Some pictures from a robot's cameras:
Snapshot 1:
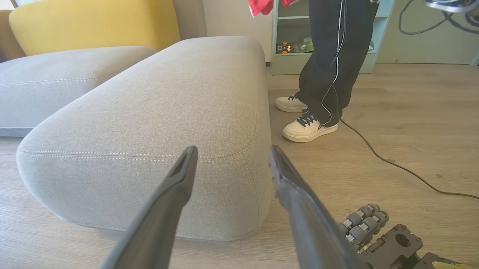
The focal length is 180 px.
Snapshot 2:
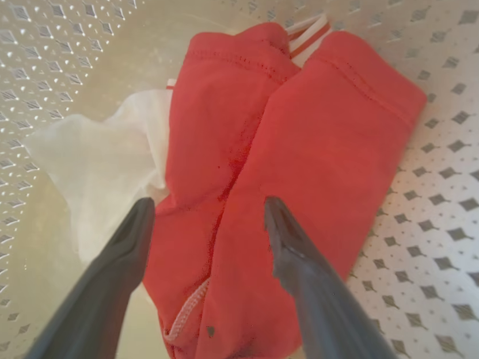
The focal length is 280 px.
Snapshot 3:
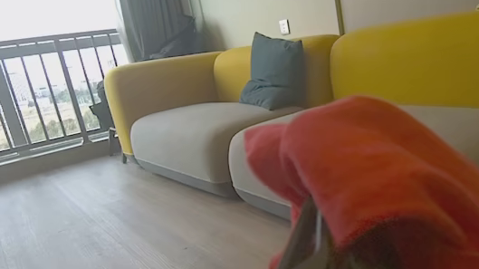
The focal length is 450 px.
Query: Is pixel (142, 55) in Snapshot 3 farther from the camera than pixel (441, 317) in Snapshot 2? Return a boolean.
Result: true
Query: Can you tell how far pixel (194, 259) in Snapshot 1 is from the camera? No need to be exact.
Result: ~47 cm
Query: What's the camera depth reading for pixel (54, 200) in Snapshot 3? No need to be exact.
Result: ~273 cm
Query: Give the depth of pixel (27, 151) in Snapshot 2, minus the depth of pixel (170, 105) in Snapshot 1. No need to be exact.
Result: -24 cm
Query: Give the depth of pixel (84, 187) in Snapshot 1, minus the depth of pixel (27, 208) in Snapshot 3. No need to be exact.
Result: -235 cm
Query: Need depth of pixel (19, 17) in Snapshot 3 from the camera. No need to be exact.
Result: ~373 cm
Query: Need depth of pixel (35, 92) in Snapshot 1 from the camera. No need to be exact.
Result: ~74 cm
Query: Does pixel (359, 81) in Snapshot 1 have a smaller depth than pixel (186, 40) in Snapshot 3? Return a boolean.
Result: true
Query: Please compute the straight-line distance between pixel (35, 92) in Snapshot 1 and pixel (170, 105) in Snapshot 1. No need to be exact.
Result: ~81 cm
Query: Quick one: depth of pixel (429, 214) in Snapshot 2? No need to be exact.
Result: ~12 cm
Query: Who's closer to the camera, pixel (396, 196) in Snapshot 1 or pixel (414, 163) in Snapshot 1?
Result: pixel (396, 196) in Snapshot 1
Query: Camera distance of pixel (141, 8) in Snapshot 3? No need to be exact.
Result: ~388 cm
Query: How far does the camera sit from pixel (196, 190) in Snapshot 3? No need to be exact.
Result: ~237 cm
